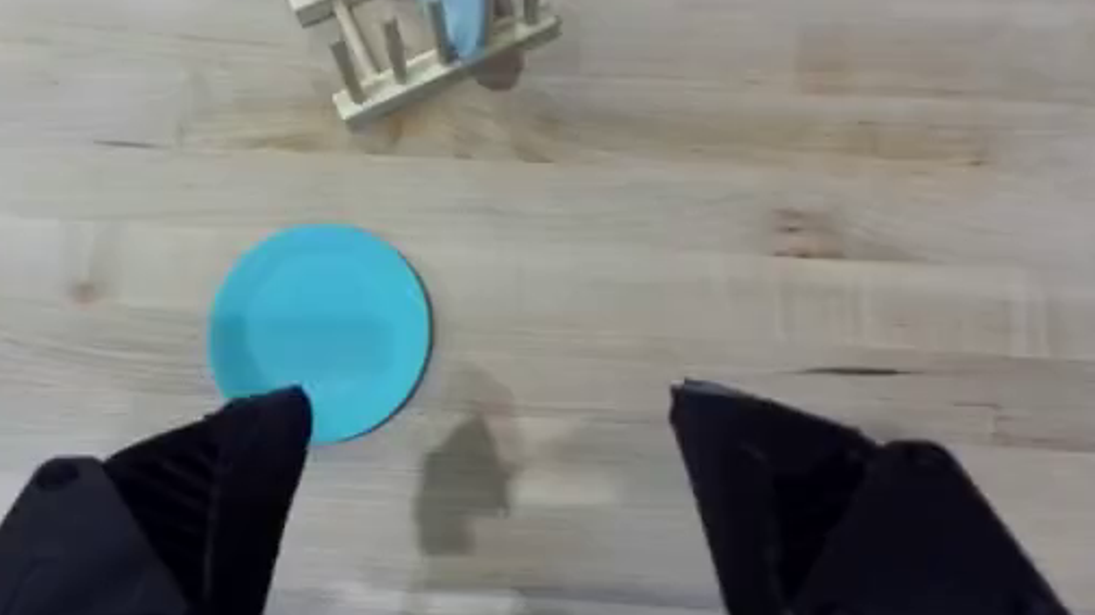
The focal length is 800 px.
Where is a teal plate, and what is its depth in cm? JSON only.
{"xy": [318, 314], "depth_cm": 41.3}
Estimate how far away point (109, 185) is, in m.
0.435
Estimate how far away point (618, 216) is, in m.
0.420
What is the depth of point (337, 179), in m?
0.430
